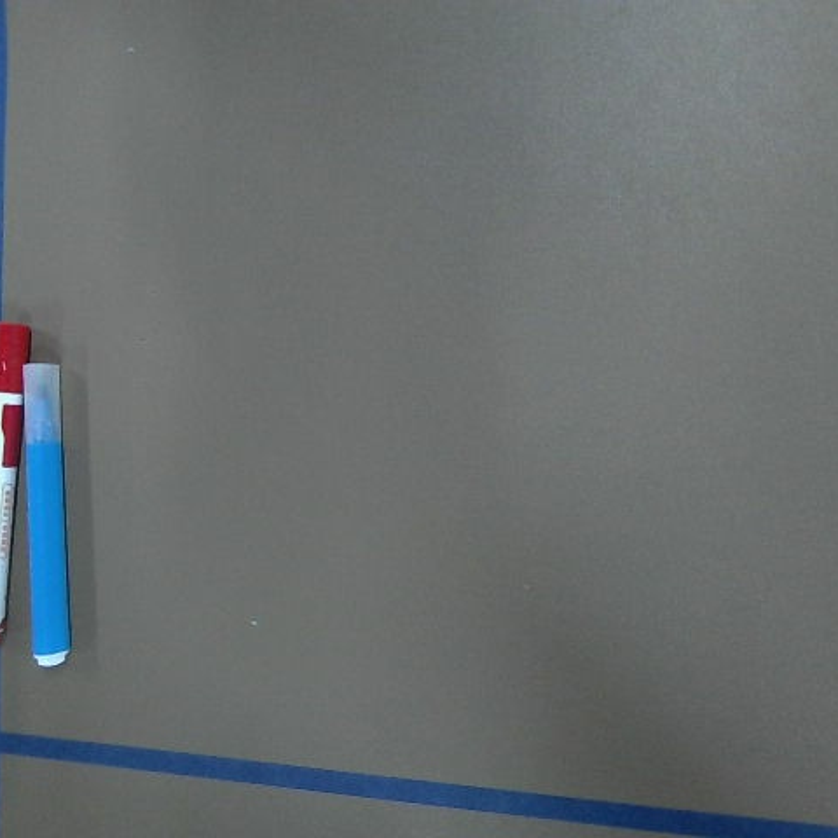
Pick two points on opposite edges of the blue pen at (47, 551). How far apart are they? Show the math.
Real span ≈ 13.3 cm
Endpoints: (41, 363), (51, 665)
Apparent span = √((51 − 41)² + (665 − 363)²) = 302 px
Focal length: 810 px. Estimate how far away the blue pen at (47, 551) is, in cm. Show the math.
Distance = focal length × real span / apparent span = 810 × 13.3 / 302 = 35.7 cm
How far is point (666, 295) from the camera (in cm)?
31.4
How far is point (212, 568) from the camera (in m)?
0.351
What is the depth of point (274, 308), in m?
0.344
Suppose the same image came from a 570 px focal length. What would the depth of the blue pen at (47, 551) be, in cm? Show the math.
Distance = focal length × real span / apparent span = 570 × 13.3 / 302 = 25.1 cm
